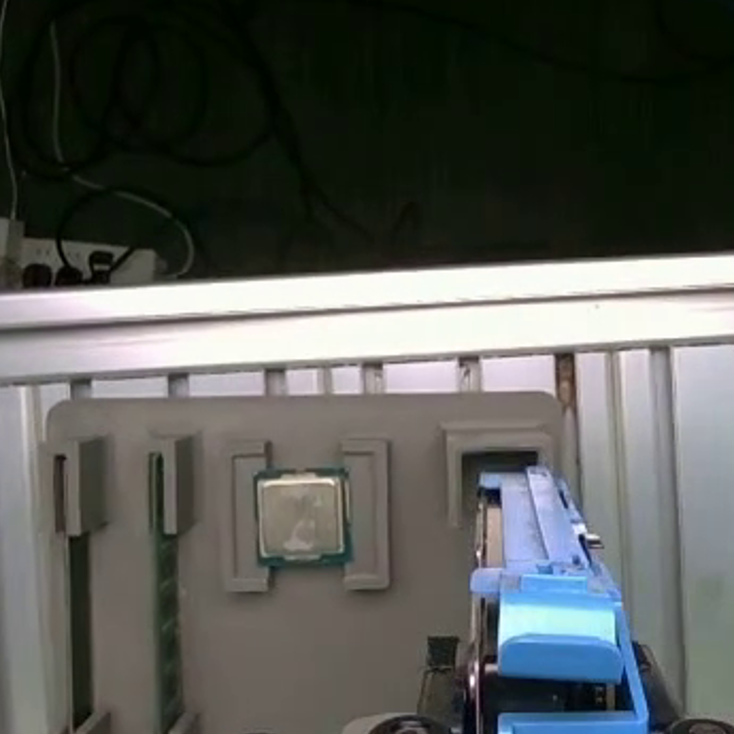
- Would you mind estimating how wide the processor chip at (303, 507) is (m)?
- Probably around 0.03m.
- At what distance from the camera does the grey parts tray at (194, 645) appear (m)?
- Depth: 0.34m.
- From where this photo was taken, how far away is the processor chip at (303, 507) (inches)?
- Roughly 13in.
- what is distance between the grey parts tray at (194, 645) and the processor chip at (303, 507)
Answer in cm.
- Straight line: 8cm.
